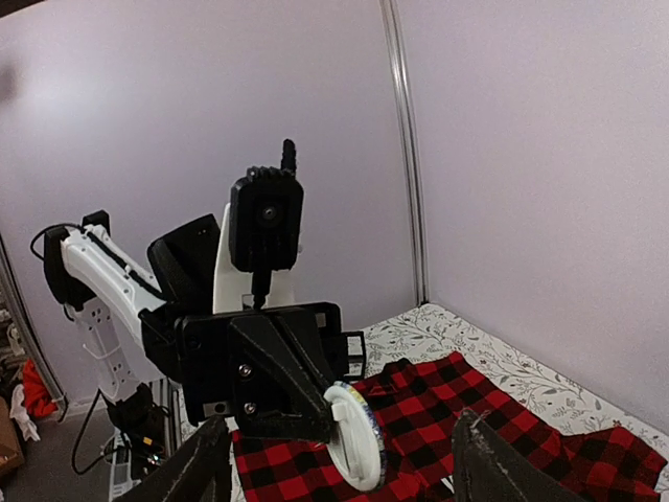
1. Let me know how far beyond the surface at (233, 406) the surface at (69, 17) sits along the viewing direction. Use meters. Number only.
0.314
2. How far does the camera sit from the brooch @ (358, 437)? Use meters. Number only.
0.101
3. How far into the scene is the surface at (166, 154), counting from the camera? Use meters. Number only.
0.668
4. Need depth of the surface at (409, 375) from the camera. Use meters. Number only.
0.672
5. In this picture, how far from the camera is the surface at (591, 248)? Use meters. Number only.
0.500
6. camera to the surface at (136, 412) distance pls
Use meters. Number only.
0.513
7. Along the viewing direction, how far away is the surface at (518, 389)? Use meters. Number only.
0.579
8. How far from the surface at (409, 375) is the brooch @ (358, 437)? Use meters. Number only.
0.619
